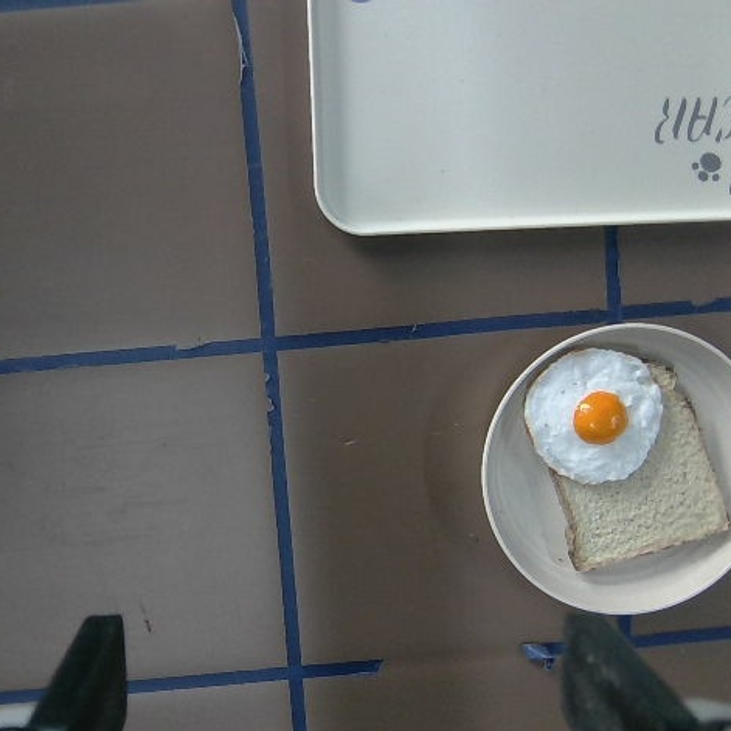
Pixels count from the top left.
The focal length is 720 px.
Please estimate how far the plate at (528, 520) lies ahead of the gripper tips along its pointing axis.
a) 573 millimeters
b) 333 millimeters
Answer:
b)
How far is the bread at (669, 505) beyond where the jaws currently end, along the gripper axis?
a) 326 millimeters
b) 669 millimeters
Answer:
a)
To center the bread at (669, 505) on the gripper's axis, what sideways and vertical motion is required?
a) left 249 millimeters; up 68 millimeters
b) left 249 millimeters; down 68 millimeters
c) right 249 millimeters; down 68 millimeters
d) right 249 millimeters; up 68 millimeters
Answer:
c)
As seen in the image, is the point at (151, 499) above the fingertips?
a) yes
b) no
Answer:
a)
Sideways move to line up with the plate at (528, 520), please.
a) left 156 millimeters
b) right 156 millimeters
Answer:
b)
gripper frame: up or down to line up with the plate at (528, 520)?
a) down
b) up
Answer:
a)
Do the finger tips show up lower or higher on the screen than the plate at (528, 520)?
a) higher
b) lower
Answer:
b)
